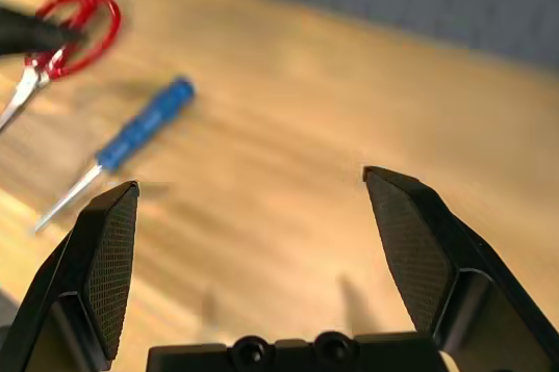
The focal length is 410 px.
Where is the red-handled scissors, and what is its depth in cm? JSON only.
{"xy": [44, 67], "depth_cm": 35.6}
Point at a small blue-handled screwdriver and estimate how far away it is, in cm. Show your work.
Position in the image: (167, 105)
Opposite edges: (34, 229), (189, 84)
Size in pixels = sqrt((189 - 34)**2 + (229 - 84)**2) = 212 px
Actual size ~ 15.6 cm
Distance from the camera = focal length * actual size / size in pixels = 410 * 15.6 / 212 = 30.2 cm
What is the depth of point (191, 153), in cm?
30.3
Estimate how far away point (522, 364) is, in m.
0.07
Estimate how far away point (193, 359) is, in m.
0.06
